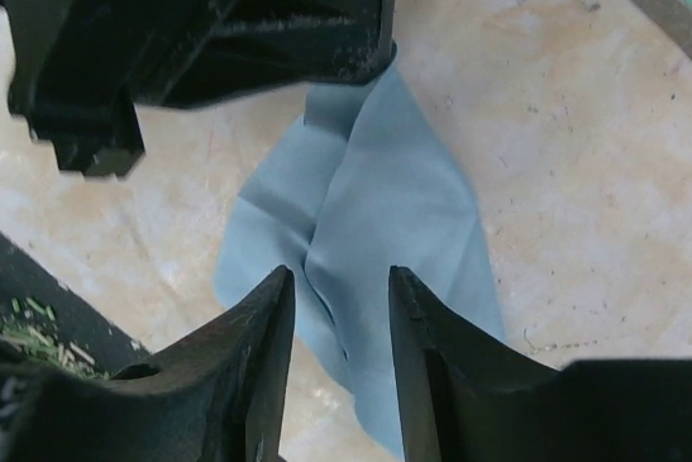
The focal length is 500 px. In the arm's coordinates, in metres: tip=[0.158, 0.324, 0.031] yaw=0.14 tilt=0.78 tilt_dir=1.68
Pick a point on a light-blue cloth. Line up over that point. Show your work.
Light-blue cloth: pixel (361, 194)
Going straight down, the gripper lands at: (343, 261)
Offset right in the picture ≈ 0.006 m
Offset up in the picture ≈ 0.022 m
Picture right, in the arm's axes = (cos(yaw), sin(yaw)) = (cos(0.14), sin(0.14)) = (0.990, 0.140)
Picture up, in the arm's axes = (-sin(yaw), cos(yaw)) = (-0.140, 0.990)
Move = offset right × picture right + offset up × picture up = 0.006 × (0.990, 0.140) + 0.022 × (-0.140, 0.990) = (0.003, 0.023) m
Target = tip + move = (0.158, 0.324) + (0.003, 0.023) = (0.161, 0.347) m
Distance to move = √(0.003² + 0.023²) = 0.023 m
Already lined up (within 0.02 m)? 0.023 ≥ 0.02, so no
